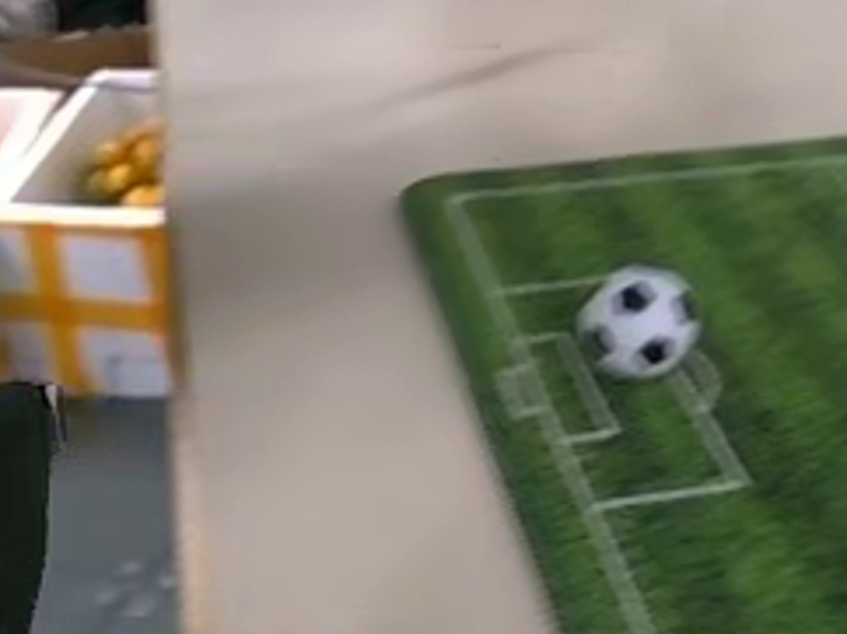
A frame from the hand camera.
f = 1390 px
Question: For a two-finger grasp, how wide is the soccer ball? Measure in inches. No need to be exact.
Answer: 1 in

